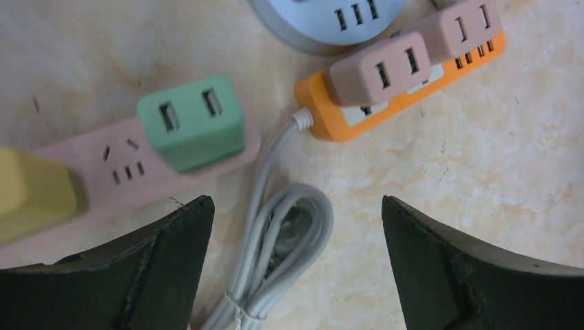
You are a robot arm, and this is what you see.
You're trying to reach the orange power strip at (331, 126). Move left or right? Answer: Right.
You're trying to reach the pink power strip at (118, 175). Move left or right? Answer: Left.
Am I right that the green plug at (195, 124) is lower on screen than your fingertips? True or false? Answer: False.
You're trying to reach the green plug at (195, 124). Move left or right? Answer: Left.
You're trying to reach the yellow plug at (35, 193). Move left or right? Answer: Left.
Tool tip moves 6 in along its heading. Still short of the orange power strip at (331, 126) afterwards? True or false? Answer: False.
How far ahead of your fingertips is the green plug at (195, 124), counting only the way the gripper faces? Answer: 1.0 cm.
